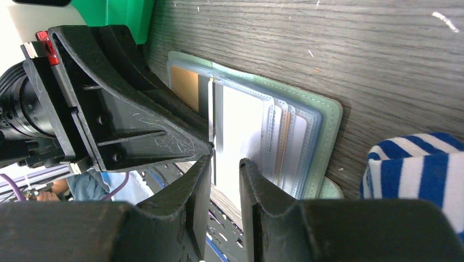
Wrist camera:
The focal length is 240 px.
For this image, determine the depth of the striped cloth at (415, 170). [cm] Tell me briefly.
I'd estimate 6.4 cm.
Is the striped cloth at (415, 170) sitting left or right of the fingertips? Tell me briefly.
Right, as far as I can tell.
